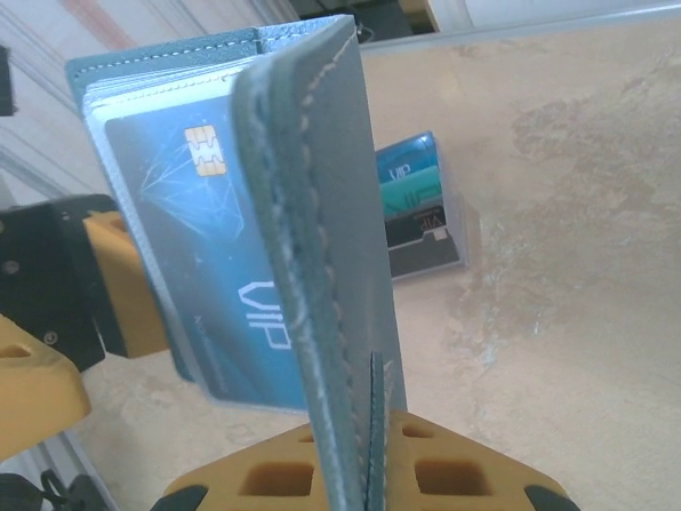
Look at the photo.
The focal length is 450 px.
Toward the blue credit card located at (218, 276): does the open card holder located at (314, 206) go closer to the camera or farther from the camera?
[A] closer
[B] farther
B
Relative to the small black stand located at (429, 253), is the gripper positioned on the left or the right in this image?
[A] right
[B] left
B
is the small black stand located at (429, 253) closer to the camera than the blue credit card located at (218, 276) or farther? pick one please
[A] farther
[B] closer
A
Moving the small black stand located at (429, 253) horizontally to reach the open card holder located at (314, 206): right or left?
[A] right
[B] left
B
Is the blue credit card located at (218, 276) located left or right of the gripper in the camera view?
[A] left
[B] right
A
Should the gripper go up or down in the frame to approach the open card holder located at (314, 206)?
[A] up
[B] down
A
